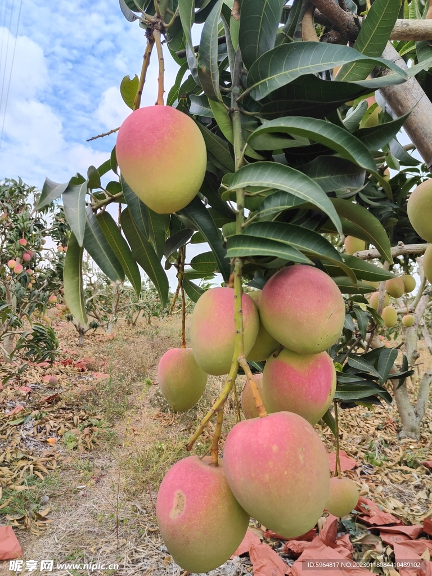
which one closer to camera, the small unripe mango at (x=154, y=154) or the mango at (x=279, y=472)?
mango

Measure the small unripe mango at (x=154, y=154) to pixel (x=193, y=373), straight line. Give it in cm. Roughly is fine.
31

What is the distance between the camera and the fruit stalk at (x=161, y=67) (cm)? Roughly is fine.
51

